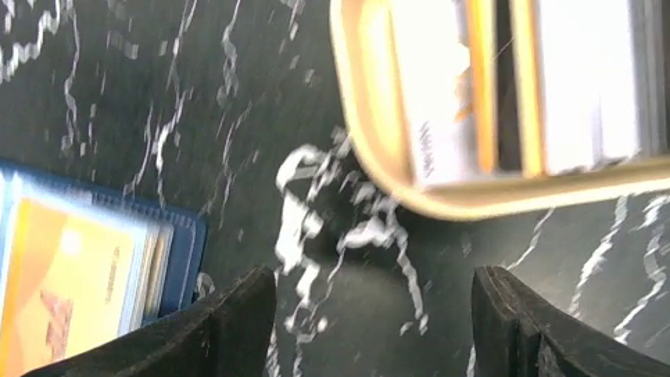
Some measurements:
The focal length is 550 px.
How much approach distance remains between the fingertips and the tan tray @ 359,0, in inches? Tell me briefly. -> Around 3.7 inches to go.
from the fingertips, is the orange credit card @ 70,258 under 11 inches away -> Yes
